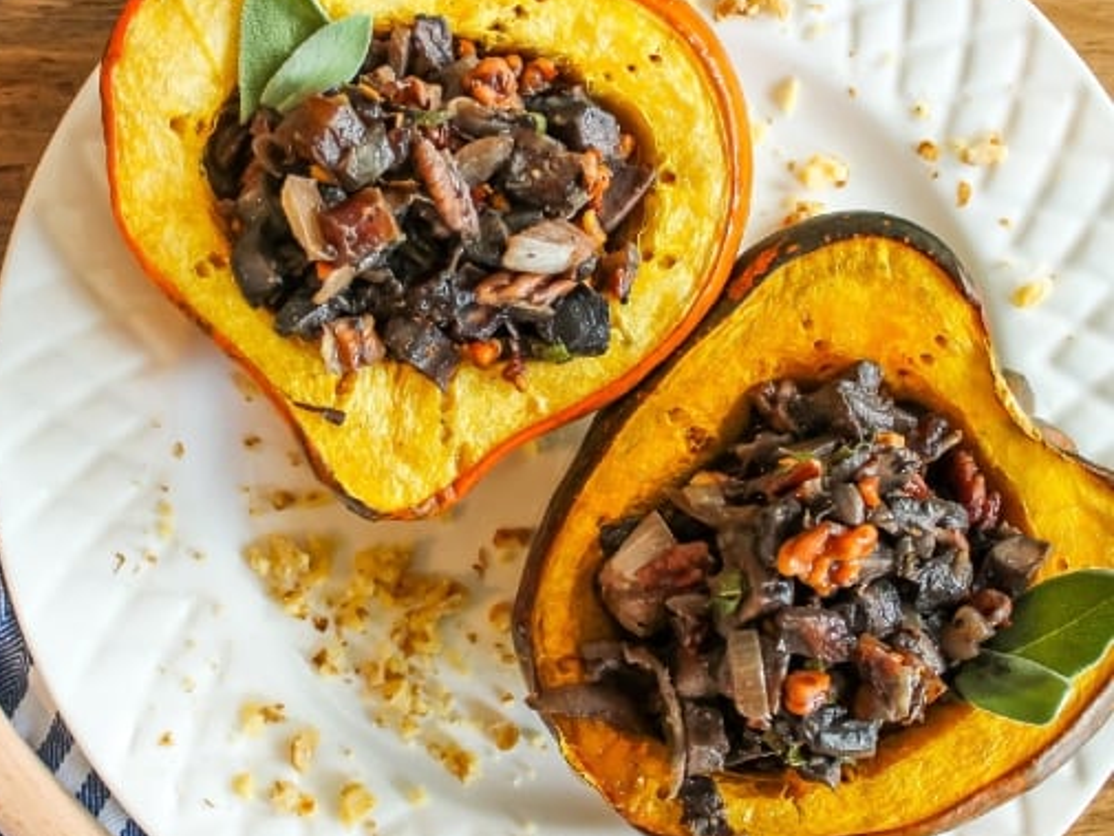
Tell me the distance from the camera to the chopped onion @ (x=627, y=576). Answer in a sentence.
I'd say 47.2 centimeters.
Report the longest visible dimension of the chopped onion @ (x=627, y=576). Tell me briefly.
Somewhere around 2.3 centimeters.
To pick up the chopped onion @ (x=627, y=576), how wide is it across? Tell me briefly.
Just about 1.4 centimeters.
